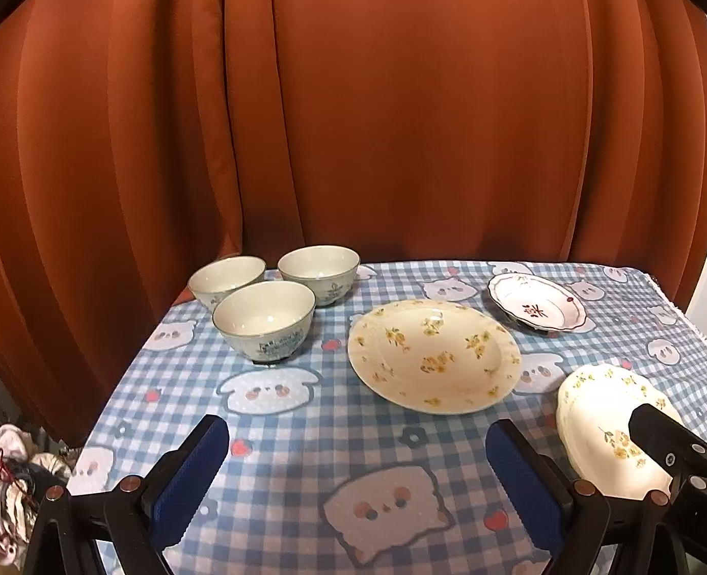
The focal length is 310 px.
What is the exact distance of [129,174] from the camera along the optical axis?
43.6 centimetres

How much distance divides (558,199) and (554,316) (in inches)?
11.36

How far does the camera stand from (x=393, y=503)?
21.6 centimetres

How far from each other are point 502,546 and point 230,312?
1.293ft

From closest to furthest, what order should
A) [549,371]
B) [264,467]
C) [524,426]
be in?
[264,467] < [524,426] < [549,371]

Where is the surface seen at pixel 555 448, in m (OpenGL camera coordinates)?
(0.213, -0.160, -0.244)

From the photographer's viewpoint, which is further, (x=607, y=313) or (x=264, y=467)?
(x=607, y=313)

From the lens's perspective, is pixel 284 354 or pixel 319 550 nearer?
pixel 319 550

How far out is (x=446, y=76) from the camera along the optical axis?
447 millimetres

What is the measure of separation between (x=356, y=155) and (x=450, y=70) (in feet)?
0.790

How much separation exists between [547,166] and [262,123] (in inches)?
21.54

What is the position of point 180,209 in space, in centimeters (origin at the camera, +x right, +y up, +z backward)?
(-35.3, 17.0, -56.4)

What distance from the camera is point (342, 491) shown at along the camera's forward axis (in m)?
0.229

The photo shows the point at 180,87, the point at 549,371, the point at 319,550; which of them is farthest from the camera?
the point at 180,87

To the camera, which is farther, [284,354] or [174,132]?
[174,132]

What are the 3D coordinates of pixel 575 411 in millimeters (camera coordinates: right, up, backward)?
(249, -129, -265)

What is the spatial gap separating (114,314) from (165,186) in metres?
0.305

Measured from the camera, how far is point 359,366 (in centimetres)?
32.5

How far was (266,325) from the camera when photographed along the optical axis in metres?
0.402

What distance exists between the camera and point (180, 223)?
56.9 centimetres

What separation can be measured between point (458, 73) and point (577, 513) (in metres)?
0.607

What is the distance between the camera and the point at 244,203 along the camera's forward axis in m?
0.526

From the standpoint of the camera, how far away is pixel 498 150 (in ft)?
1.699
